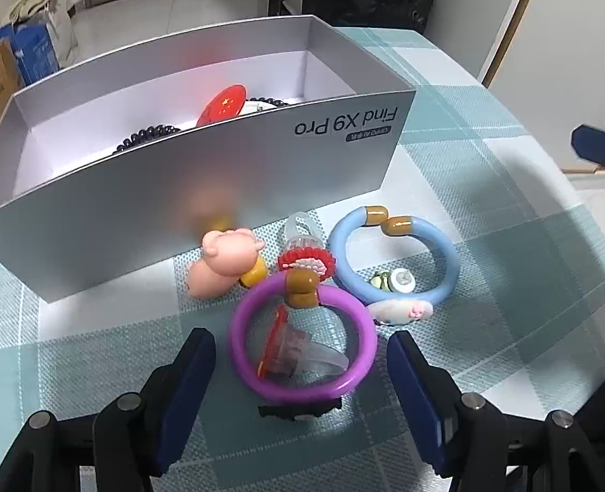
(1) Okay, the spot at pixel (541, 284) versus the spot at pixel (287, 83): which one's closer to the camera?
Solution: The spot at pixel (541, 284)
(2) Give me the range from the camera to the spot at pixel (242, 436). A rough figure will do.
Solution: 10 cm
(3) Is the spot at pixel (352, 332) or is the spot at pixel (462, 243) the farther one from the camera?
Solution: The spot at pixel (462, 243)
(4) Length of the straight line joining the spot at pixel (541, 284) and the spot at pixel (462, 243)? A rough figure will do.
Solution: 6 cm
(5) I'd like the distance from the camera to the spot at pixel (571, 260). A rough figure will do.
Solution: 16 cm
(6) Distance, the spot at pixel (343, 227) to the spot at pixel (242, 436)? A rough figure will do.
Solution: 10 cm
(7) Range to the spot at pixel (343, 227)? A rough figure will do.
Solution: 15 cm
